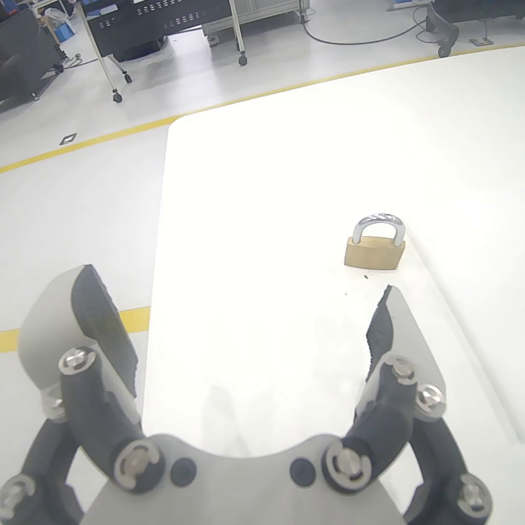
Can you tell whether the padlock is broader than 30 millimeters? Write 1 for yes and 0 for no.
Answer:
1
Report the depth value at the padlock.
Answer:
237 millimeters.
